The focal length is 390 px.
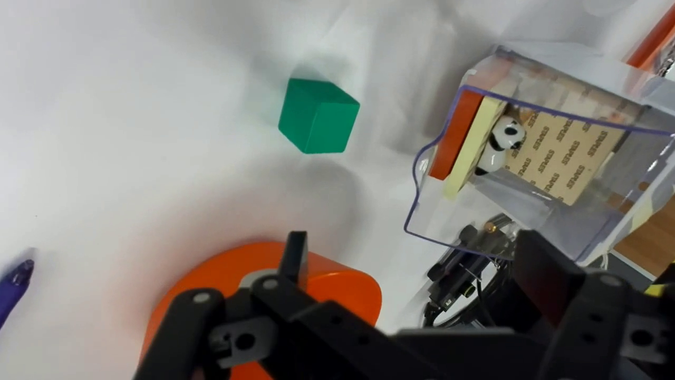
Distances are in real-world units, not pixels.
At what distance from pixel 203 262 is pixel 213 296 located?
0.149 meters

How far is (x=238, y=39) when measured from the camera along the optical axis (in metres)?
0.179

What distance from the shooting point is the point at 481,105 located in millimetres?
249

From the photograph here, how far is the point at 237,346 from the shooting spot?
0.371 feet

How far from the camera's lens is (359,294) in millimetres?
271

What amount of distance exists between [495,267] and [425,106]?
44.0cm

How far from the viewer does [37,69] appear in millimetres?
143

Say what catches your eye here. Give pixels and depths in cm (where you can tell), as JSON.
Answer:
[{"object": "see-through box", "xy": [548, 221]}, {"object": "green block", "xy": [321, 119], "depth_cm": 19.5}]

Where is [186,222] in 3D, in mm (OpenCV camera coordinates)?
(-89, 18, 223)

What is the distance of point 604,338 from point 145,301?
0.779 ft

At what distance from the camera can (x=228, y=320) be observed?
10.9 cm

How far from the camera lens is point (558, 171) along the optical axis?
0.293m

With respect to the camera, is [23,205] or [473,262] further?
[473,262]

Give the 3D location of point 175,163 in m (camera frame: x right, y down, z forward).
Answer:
(-0.084, -0.014, 0.197)

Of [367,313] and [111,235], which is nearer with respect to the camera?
[111,235]

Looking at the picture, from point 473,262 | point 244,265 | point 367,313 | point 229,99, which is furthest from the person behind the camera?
point 473,262

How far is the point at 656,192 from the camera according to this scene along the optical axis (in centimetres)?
25.9

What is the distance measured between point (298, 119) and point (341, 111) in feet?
0.075
